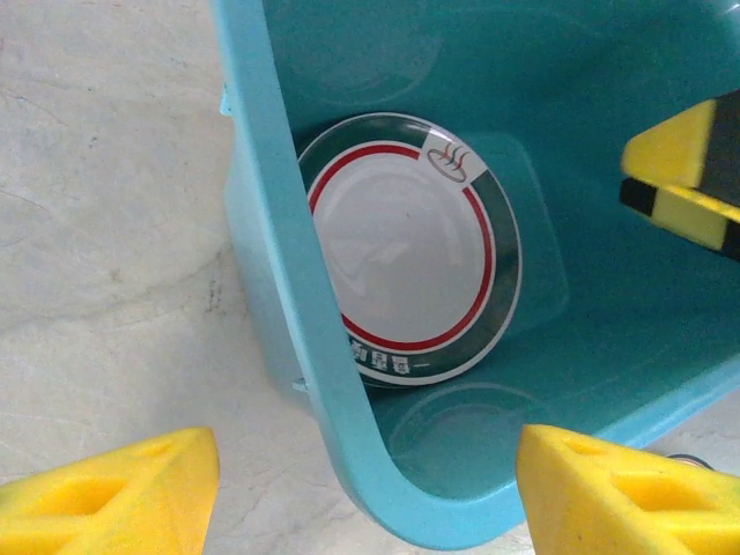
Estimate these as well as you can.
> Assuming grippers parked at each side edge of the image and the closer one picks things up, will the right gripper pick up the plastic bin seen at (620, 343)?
yes
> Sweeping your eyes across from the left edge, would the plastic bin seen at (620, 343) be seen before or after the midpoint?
after
